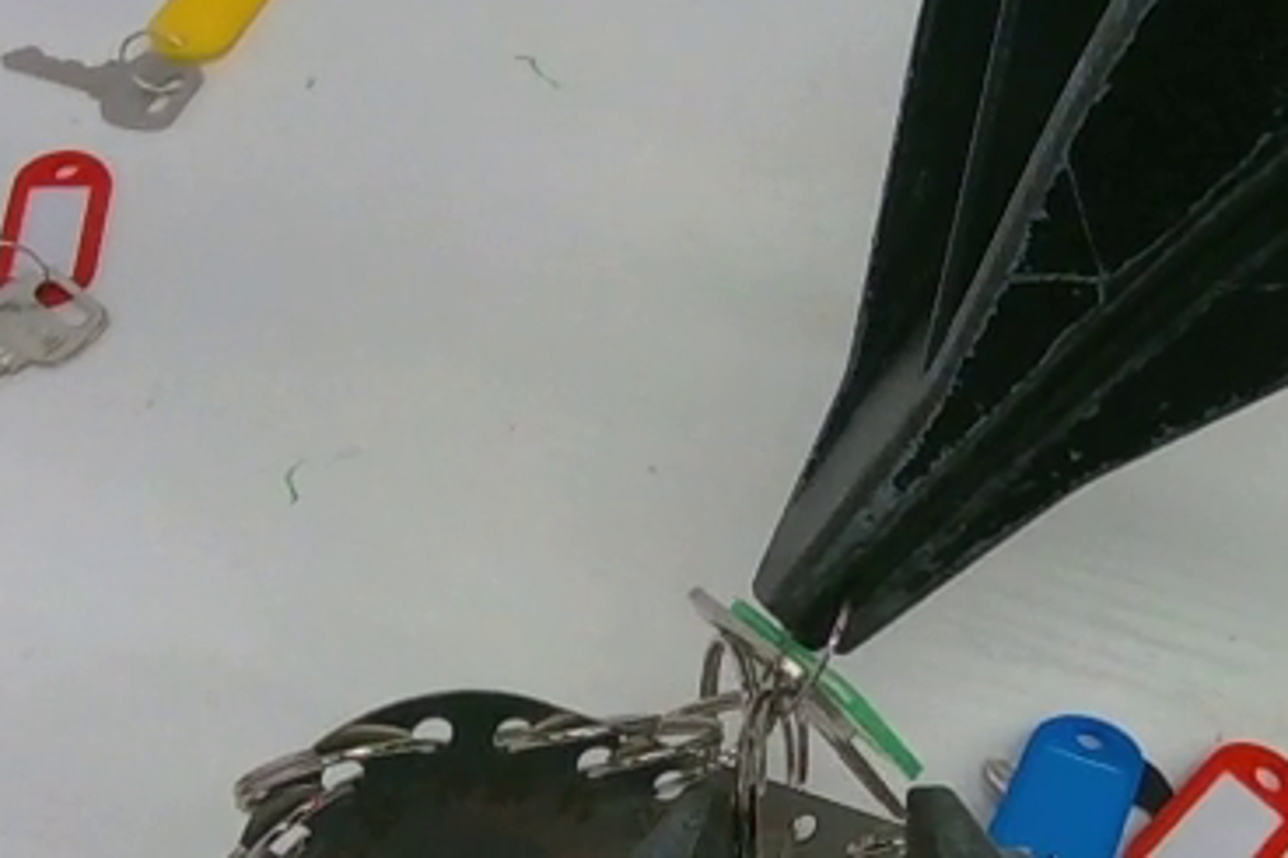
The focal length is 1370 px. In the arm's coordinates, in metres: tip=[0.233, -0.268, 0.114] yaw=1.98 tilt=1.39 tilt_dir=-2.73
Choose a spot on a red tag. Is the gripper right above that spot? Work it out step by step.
Red tag: pixel (1240, 814)
Where the gripper would land: (817, 834)
Offset right in the image ~ 0.078 m
Offset up in the image ~ 0.041 m
Image right, in the arm's axes = (cos(yaw), sin(yaw)) = (cos(1.98), sin(1.98)) = (-0.398, 0.917)
Image up, in the arm's axes = (-sin(yaw), cos(yaw)) = (-0.917, -0.398)
Move = offset right * image right + offset up * image up = 0.078 * (-0.398, 0.917) + 0.041 * (-0.917, -0.398) = (-0.069, 0.055) m
New position = tip + move = (0.233, -0.268) + (-0.069, 0.055) = (0.164, -0.213) m
Distance to move = sqrt((-0.069)**2 + 0.055**2) = 0.088 m
Lined up (within 0.02 m)? 0.088 >= 0.02, so no
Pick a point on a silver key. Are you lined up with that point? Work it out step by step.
Silver key: pixel (141, 89)
Where the gripper would land: (817, 834)
Offset right in the image ~ -0.174 m
Offset up in the image ~ 0.238 m
Image right, in the arm's axes = (cos(yaw), sin(yaw)) = (cos(1.98), sin(1.98)) = (-0.398, 0.917)
Image up, in the arm's axes = (-sin(yaw), cos(yaw)) = (-0.917, -0.398)
Move = offset right * image right + offset up * image up = -0.174 * (-0.398, 0.917) + 0.238 * (-0.917, -0.398) = (-0.149, -0.254) m
New position = tip + move = (0.233, -0.268) + (-0.149, -0.254) = (0.084, -0.522) m
Distance to move = sqrt((-0.149)**2 + (-0.254)**2) = 0.294 m
Lined up (within 0.02 m)? 0.294 >= 0.02, so no
